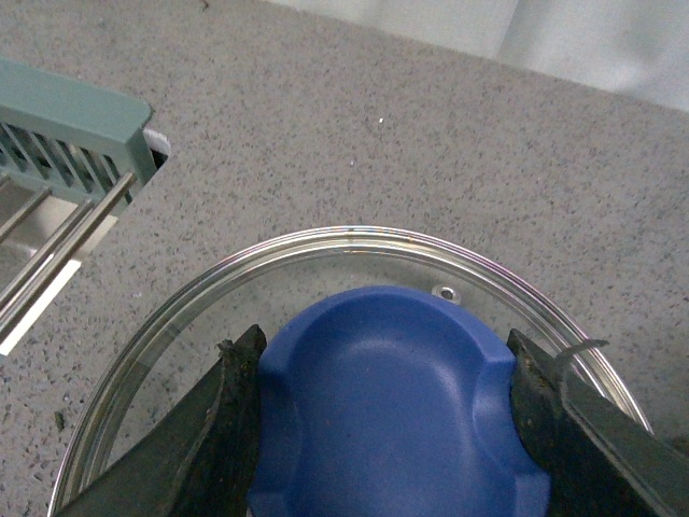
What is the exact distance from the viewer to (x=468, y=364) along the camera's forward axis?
8.9 centimetres

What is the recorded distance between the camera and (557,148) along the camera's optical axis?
0.277 m

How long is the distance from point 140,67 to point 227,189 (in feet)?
0.432

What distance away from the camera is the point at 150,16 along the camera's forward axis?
0.324 m

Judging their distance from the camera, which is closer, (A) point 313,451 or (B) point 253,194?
(A) point 313,451

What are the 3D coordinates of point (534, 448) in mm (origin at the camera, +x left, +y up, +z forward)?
(-36, -34, 80)

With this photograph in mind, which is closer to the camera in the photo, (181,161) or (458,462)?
(458,462)

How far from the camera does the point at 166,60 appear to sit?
0.294 meters

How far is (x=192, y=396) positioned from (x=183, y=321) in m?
0.073

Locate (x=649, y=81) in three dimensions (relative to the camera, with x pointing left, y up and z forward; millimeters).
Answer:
(-223, 135, 311)

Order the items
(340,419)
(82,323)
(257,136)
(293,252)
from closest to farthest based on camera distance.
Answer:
(340,419) < (293,252) < (82,323) < (257,136)

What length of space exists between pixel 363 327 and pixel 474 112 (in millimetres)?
244

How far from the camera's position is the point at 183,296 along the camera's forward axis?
0.465 ft

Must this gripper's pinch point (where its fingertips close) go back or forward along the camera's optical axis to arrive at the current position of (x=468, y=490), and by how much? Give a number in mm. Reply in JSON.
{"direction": "back", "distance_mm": 22}

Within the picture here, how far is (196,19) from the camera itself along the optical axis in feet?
1.071

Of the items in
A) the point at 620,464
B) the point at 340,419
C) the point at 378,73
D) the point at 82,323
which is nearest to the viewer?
the point at 620,464

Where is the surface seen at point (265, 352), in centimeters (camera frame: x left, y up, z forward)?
(1.6, -1.8, 8.8)

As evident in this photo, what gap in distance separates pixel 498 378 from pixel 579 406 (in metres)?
0.017

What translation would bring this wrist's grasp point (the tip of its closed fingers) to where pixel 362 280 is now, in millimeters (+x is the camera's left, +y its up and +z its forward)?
(2, 12, 86)

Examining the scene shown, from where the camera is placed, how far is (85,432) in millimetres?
117

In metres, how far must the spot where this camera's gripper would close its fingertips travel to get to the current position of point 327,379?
0.019

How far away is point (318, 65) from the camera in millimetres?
306

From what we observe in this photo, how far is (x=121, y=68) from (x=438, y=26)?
0.229 m

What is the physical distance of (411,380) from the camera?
0.092 meters

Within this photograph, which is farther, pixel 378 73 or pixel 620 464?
pixel 378 73

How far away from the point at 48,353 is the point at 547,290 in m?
0.224

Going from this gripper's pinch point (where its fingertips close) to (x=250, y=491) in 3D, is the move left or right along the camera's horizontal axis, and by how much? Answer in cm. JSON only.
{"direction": "left", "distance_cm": 2.7}
